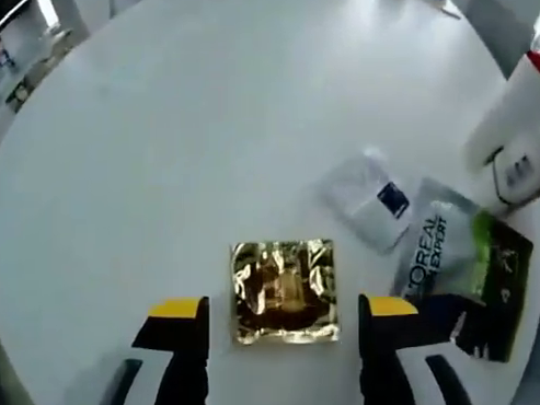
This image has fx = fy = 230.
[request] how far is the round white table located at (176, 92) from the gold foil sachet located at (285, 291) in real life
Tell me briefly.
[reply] My estimate is 21.7 centimetres.
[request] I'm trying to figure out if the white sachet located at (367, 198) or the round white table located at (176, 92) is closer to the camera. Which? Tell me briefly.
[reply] Closer: the white sachet
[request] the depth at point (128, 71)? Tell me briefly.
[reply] Looks like 25.3 centimetres.
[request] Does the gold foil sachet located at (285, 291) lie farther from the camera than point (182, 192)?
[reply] No
